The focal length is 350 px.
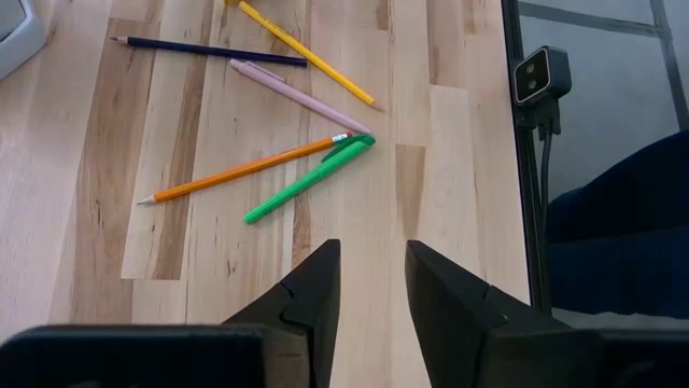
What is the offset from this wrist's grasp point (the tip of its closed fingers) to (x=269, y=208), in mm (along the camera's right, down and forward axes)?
(-77, -9, 195)

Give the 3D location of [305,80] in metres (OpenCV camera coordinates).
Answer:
(-0.041, -0.115, 0.342)

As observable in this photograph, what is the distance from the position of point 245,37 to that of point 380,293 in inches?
10.89

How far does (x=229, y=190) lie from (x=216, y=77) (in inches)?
4.31

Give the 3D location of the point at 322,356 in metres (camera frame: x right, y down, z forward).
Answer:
(-0.005, 0.032, 0.070)

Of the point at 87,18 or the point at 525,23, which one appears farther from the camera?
the point at 525,23

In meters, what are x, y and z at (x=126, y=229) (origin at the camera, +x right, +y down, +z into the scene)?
(-0.181, 0.026, 0.283)

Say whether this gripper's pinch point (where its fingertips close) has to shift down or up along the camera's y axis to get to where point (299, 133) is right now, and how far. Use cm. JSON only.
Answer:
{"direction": "up", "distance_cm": 7.9}

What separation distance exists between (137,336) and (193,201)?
28.6cm

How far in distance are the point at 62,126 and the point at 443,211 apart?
13.57 inches

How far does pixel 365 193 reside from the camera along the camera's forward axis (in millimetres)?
330

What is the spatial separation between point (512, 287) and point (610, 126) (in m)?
1.599

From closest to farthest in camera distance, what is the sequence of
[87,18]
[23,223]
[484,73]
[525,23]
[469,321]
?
[469,321] → [23,223] → [87,18] → [484,73] → [525,23]

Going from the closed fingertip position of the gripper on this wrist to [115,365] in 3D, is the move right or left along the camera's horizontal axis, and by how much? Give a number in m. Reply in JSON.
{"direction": "left", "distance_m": 0.034}

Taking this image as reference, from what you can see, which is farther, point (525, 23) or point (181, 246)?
point (525, 23)

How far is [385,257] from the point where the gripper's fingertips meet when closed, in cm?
21.7

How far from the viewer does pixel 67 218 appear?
0.907 ft

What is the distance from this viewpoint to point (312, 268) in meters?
0.083

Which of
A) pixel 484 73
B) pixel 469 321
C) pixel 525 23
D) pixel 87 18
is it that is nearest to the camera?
pixel 469 321

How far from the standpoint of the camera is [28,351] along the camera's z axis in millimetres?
35

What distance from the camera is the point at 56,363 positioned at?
1.41 inches

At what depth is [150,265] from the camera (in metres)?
0.282

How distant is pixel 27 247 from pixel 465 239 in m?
0.371

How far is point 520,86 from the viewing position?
36.7 cm

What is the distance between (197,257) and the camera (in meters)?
0.290

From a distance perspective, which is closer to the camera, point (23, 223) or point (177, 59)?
point (23, 223)

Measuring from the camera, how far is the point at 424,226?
13.21 inches
